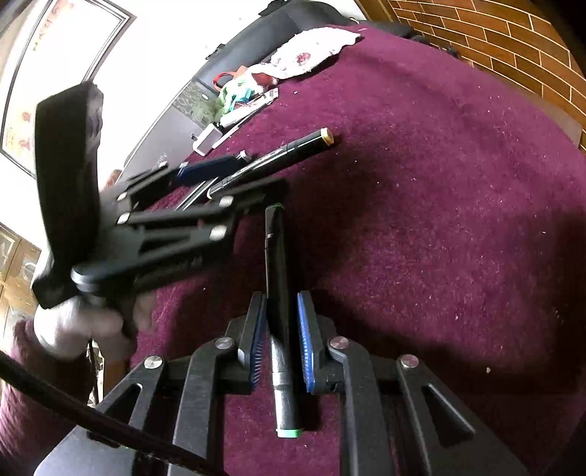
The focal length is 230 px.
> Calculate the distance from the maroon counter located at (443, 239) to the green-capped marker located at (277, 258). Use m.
approximately 0.092 m
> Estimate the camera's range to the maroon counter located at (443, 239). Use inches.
approximately 3.7 in
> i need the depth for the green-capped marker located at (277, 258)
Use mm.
approximately 135 mm
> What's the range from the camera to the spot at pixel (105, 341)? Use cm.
approximately 12.1 cm
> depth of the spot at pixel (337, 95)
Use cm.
approximately 19.7 cm
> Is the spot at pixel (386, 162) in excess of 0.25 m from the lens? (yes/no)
no
